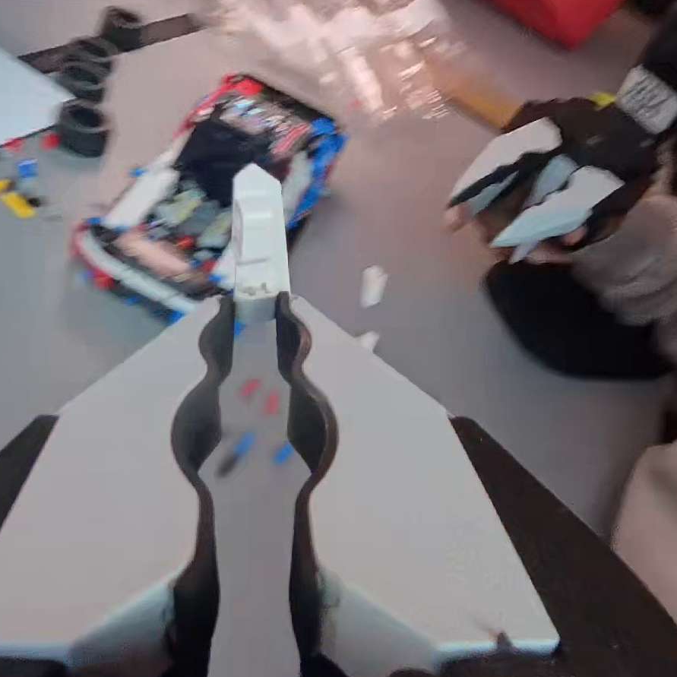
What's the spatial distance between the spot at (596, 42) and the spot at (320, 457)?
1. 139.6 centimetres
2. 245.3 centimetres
1.
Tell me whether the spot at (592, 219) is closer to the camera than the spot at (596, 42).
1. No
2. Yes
2.
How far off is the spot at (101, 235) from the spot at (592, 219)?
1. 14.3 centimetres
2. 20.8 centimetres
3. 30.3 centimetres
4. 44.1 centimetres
3.
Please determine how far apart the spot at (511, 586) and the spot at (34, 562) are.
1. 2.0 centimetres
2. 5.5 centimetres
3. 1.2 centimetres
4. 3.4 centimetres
2.
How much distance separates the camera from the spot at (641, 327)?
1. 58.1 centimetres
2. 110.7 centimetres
1.
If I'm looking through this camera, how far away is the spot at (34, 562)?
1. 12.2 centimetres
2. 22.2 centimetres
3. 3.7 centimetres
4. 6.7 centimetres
4.
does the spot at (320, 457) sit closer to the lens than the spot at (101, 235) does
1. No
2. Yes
2.
